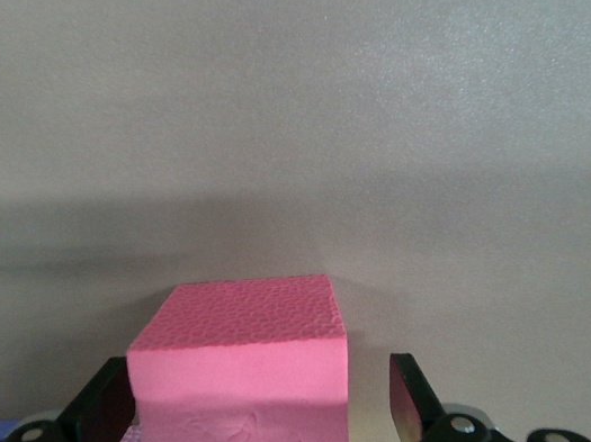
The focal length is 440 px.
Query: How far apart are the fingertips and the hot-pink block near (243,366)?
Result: 2.0 inches
